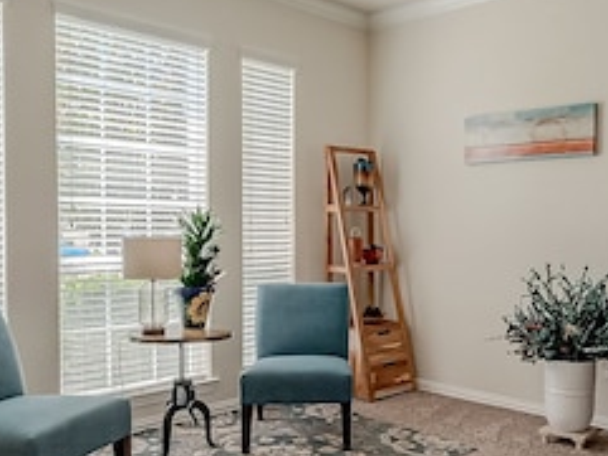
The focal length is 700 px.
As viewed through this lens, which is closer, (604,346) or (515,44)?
(604,346)

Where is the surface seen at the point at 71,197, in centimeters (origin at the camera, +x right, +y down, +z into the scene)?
(-121, -15, 400)

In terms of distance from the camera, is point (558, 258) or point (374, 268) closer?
point (558, 258)

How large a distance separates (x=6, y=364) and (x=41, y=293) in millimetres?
649

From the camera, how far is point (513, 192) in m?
4.42

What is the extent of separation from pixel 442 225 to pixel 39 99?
8.53ft

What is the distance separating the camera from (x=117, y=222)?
417 cm

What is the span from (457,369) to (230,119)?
2265mm

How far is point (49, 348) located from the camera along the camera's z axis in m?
3.88

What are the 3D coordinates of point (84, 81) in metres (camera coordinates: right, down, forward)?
(-1.15, -0.78, 4.06)

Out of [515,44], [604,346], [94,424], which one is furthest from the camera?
[515,44]

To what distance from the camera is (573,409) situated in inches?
142

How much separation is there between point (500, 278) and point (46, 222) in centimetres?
271

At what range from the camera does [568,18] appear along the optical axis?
4123 mm

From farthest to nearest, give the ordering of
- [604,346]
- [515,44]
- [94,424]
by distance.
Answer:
[515,44], [604,346], [94,424]

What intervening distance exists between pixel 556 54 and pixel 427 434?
7.99 ft

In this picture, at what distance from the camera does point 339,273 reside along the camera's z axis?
5089 mm

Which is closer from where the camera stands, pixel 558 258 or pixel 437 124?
pixel 558 258

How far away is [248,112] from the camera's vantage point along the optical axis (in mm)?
4784

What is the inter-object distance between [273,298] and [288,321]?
16cm

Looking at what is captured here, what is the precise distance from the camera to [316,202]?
511cm

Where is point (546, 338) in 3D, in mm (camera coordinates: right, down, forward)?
(1351, 615, 3695)

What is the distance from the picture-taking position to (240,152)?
15.4ft
